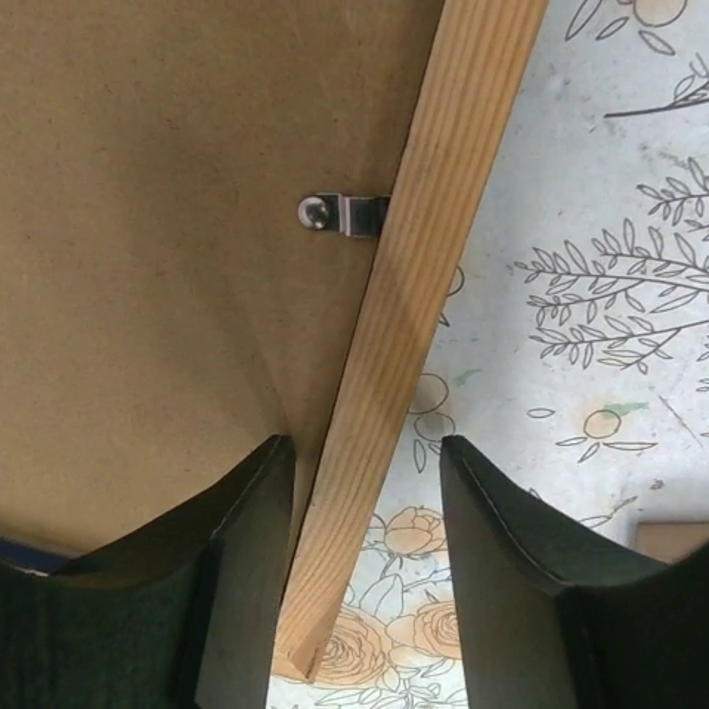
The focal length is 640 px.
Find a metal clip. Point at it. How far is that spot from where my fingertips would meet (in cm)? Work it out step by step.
Where the fingertips would meet: at (370, 441), depth: about 14.9 cm
Metal clip: at (331, 213), depth: about 12.7 cm
Forward = object depth - fingertip depth = 12.7 - 14.9 = -2.2 cm
Right of the fingertips: about -0.7 cm
Down from the fingertips: about -4.8 cm
Straight-line distance = sqrt(forward^2 + right^2 + down^2) = sqrt((-2.2)^2 + (-0.7)^2 + (-4.8)^2) = 5.3 cm
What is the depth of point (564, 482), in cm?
15.8
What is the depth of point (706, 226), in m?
0.125
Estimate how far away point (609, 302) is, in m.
0.135
